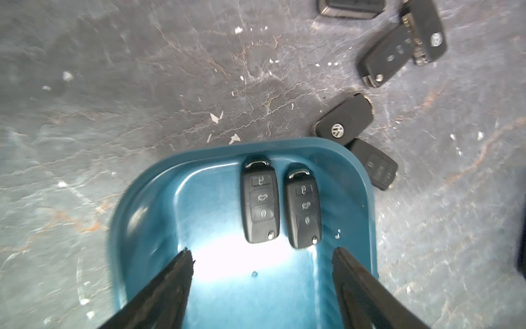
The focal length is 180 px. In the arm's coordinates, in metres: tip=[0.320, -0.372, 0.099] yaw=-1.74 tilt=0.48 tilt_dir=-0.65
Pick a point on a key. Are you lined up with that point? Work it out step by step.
Key: at (260, 199)
Going straight down, the gripper lands at: (245, 218)
Offset right in the picture ~ 0.014 m
Offset up in the picture ~ 0.015 m
Picture right, in the arm's axes = (cos(yaw), sin(yaw)) = (cos(-1.74), sin(-1.74)) = (-0.168, -0.986)
Picture up, in the arm's axes = (-sin(yaw), cos(yaw)) = (0.986, -0.168)
Move = offset right * picture right + offset up * picture up = 0.014 * (-0.168, -0.986) + 0.015 * (0.986, -0.168) = (0.012, -0.016) m
New position = tip + move = (0.320, -0.372) + (0.012, -0.016) = (0.332, -0.388) m
Distance to move = sqrt(0.012**2 + (-0.016)**2) = 0.02000 m
Lined up (within 0.02 m)? 0.02000 >= 0.02, so no
